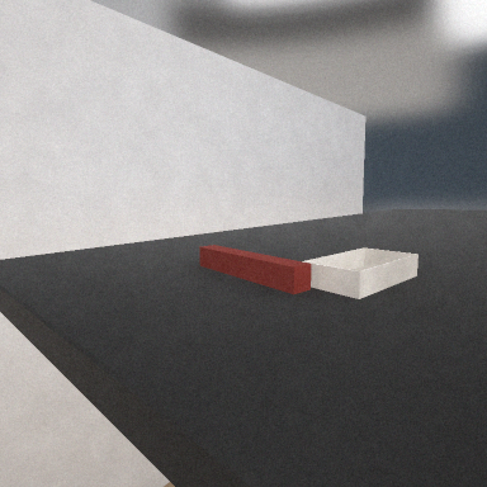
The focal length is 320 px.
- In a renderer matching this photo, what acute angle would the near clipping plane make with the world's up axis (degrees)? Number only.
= 8
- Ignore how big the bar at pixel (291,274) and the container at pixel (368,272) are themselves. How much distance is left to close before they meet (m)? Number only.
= 0.005
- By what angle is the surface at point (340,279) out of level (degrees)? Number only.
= 90
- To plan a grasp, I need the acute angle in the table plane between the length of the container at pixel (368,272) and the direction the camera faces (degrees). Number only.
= 50
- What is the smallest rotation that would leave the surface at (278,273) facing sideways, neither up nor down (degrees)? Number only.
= 0
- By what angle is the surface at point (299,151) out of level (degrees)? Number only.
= 90
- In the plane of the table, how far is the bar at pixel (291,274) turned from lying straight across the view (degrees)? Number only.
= 52
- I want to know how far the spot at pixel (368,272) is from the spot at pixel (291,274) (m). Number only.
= 0.059
